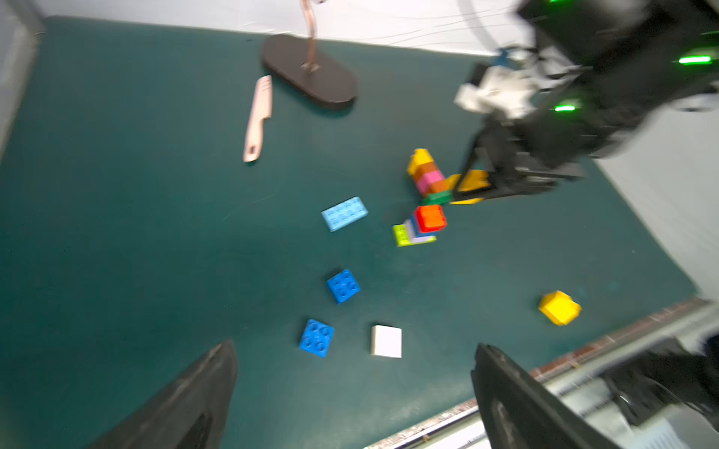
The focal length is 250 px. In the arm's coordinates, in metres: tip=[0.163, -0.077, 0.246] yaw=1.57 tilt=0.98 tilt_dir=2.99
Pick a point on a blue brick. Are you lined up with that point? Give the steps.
Blue brick: pixel (348, 211)
Where the gripper would land if lowered straight down: (311, 362)
Error right in the picture ≈ 0.041 m
Error up in the picture ≈ 0.196 m
Picture right, in the arm's axes = (cos(yaw), sin(yaw)) = (cos(1.57), sin(1.57)) = (0.001, 1.000)
Picture up, in the arm's axes = (-sin(yaw), cos(yaw)) = (-1.000, 0.001)
Move = error right × picture right + error up × picture up = 0.041 × (0.001, 1.000) + 0.196 × (-1.000, 0.001) = (-0.196, 0.041) m
Goal = tip + move = (0.163, -0.077) + (-0.196, 0.041) = (-0.033, -0.036) m
Length of the move = √((-0.196)² + 0.041²) = 0.200 m
Lined up (within 0.02 m)? 0.200 ≥ 0.02, so no
